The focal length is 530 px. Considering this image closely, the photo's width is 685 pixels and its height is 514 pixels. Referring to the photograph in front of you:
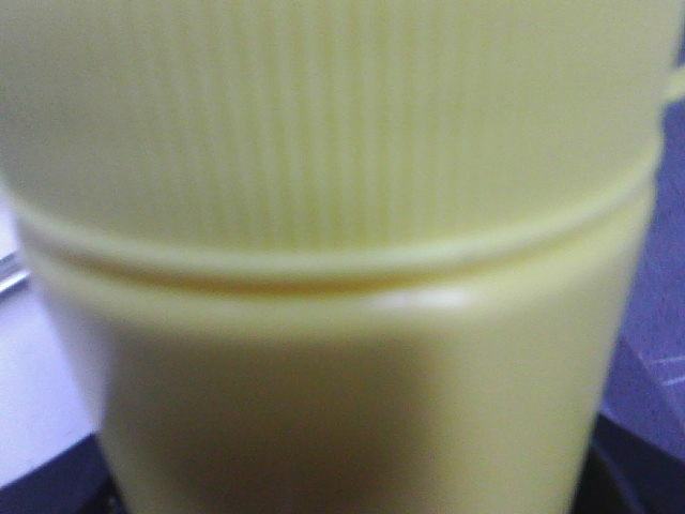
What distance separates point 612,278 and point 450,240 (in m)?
0.043

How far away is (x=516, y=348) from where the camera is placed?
0.200ft

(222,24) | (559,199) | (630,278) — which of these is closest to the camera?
(222,24)

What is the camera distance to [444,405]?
0.069m

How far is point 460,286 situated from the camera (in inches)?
2.67

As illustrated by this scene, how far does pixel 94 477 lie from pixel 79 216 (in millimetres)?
32

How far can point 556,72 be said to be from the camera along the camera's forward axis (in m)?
0.065

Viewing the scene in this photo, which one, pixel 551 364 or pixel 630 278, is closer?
pixel 551 364

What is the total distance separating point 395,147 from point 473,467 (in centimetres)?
4.3

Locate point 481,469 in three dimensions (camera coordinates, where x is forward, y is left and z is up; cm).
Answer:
(7.0, -1.9, -3.0)

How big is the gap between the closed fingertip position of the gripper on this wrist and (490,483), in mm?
52

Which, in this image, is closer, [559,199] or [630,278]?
[559,199]

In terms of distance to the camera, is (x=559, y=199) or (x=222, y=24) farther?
(x=559, y=199)

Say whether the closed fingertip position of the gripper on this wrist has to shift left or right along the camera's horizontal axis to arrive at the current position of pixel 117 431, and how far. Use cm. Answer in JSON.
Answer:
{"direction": "left", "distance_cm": 2.6}

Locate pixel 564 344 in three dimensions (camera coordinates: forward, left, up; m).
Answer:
(0.071, -0.030, -0.013)

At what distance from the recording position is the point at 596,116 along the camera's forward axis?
7.9 cm

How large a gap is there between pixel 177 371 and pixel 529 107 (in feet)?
0.165

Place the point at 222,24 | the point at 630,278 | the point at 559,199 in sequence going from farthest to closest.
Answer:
the point at 630,278 → the point at 559,199 → the point at 222,24

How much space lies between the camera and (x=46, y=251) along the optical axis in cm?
7.4

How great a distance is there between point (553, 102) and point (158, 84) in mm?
48

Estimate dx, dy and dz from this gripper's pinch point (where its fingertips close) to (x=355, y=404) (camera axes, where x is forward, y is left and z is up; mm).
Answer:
(-68, 1, 17)

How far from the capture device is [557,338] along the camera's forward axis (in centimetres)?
7.1

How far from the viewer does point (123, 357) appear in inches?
2.11

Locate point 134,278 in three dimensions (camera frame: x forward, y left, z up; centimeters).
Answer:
(6.2, 2.4, -0.4)

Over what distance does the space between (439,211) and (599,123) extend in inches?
1.40

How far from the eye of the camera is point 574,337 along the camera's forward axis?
0.075 metres
